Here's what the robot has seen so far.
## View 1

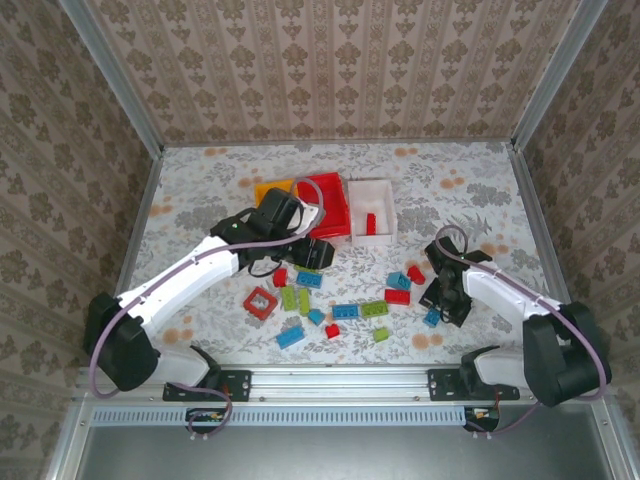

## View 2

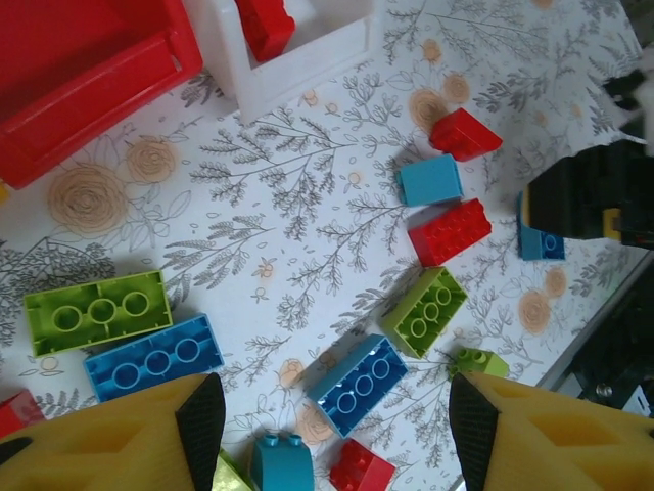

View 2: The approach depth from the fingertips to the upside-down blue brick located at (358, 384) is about 13.0 cm.
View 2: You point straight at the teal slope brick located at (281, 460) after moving 3.1 cm to the left and 14.4 cm down.
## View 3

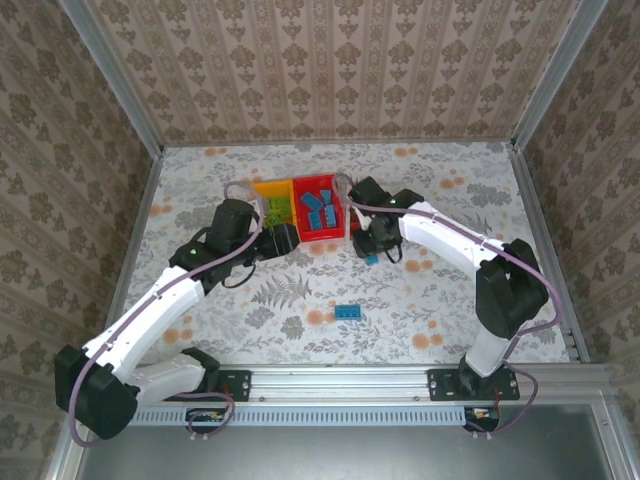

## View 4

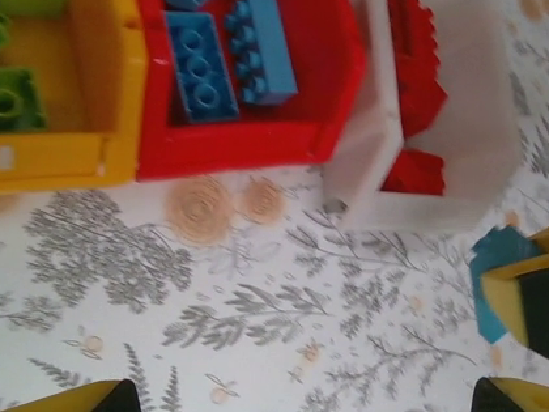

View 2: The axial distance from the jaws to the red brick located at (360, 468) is 9.2 cm.
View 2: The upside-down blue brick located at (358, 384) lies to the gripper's right.
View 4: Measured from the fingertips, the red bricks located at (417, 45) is 29.3 cm away.
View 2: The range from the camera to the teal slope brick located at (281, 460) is 23.3 cm.
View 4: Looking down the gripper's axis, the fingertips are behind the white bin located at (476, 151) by 28.6 cm.
